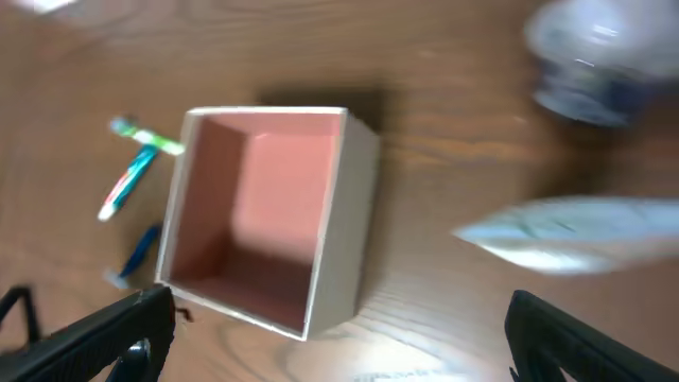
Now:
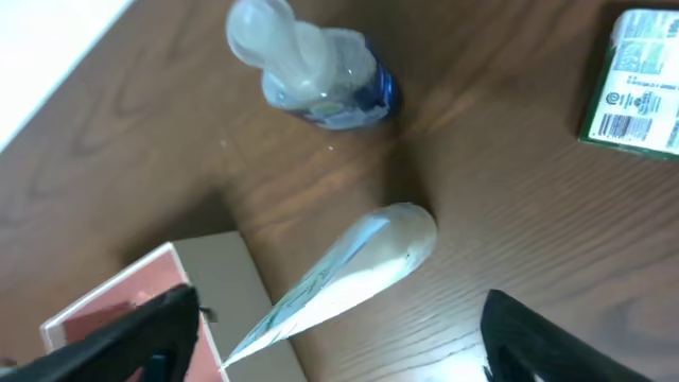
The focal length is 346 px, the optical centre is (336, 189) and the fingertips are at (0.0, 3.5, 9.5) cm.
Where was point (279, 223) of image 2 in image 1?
[422, 154]
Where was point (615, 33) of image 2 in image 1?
out of view
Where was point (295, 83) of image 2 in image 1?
[591, 34]
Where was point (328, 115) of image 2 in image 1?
[568, 88]
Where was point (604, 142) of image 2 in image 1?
out of view
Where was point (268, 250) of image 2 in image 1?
[397, 170]
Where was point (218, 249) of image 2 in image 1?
[363, 140]
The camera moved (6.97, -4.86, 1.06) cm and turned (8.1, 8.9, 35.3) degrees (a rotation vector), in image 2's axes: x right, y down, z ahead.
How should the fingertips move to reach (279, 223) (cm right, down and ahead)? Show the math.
Match in image 1: (422, 154)
Lens distortion: small
Without the rotation = (422, 154) rotated by (-8.1, -8.9, -35.3) degrees = (349, 174)
Shift in x = 349 - 279 = 70 px
Pixels from centre = 349 - 336 = 13 px
Depth = (focal length * move right - pixels from centre * move ahead) / shift = (346 * 6.97 - 13 * 1.06) / 70 = (2411.62 - 13.78) / 70 = 2397.84 / 70 = 34.3 cm
Right of the camera = (x - centre x) * depth / focal length = (279 - 336) * 34.3 / 346 = -5.7 cm
Down from the camera = (y - centre y) * depth / focal length = (223 - 189) * 34.3 / 346 = 3.4 cm
From the fingertips = (right, down, depth) - fingertips = (-5.7, 3.4, 34.3) - (0.0, 3.5, 9.5) = (-5.7, -0.1, 24.8) cm
Between the fingers? no
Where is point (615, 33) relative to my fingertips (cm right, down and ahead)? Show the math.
Match in image 1: out of view, so can't triangulate
Depth by eye: about 22.6 cm
Right of the camera: about 18.5 cm
Down from the camera: about -10.3 cm
From the fingertips = (right, down, depth) - fingertips = (18.5, -10.3, 22.6) - (0.0, 3.5, 9.5) = (18.5, -13.8, 13.1) cm
Between the fingers? no
